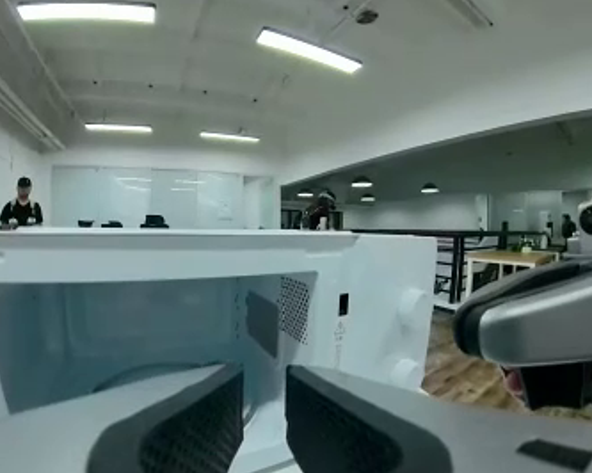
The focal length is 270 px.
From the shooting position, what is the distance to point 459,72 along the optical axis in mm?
2849

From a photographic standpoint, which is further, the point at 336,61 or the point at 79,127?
the point at 79,127

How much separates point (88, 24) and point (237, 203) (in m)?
4.36

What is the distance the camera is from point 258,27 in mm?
3065

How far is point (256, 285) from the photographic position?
1.244ft

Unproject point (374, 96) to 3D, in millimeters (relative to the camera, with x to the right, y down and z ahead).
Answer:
(1301, -2260, 4066)

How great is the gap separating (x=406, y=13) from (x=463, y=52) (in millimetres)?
852

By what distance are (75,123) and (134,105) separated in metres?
1.38

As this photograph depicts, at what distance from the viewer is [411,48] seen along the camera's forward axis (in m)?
3.30

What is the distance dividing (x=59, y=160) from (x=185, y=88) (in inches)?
120.91

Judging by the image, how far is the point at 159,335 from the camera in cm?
40.5

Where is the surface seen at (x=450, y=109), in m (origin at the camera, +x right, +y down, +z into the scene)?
(1.989, -1.603, 3.050)

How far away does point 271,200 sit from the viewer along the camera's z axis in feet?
20.37

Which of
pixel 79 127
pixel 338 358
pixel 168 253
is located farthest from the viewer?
pixel 79 127

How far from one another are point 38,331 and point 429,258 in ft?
1.63

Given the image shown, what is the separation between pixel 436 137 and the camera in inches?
128.84

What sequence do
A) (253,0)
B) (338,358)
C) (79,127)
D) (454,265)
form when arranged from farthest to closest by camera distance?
(79,127) → (454,265) → (253,0) → (338,358)

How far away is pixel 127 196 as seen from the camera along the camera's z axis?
491.8 cm

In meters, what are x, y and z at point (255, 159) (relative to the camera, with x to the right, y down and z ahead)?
(-0.937, -1.819, 6.094)

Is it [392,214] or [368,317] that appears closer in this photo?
[368,317]

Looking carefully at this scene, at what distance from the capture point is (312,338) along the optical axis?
25.6cm

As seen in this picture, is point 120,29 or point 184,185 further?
point 184,185

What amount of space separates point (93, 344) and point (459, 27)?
4335mm
